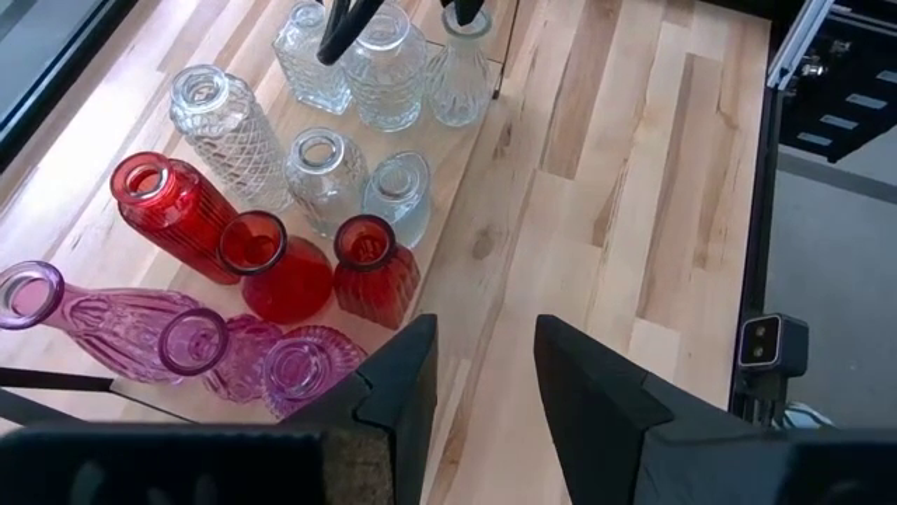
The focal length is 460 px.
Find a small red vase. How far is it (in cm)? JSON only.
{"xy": [282, 264], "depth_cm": 29.3}
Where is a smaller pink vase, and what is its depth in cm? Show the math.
Position in the image: (316, 357)
Opposite edges: (263, 395), (343, 335)
Apparent size = sqrt((343 - 263)^2 + (395 - 335)^2) = 100 px
Actual size: about 5.4 cm
Distance from the camera = focal length * actual size / apparent size = 460 * 5.4 / 100 = 24.8 cm
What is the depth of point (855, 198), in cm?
148.9
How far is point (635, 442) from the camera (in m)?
0.061
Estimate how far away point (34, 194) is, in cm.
43.9
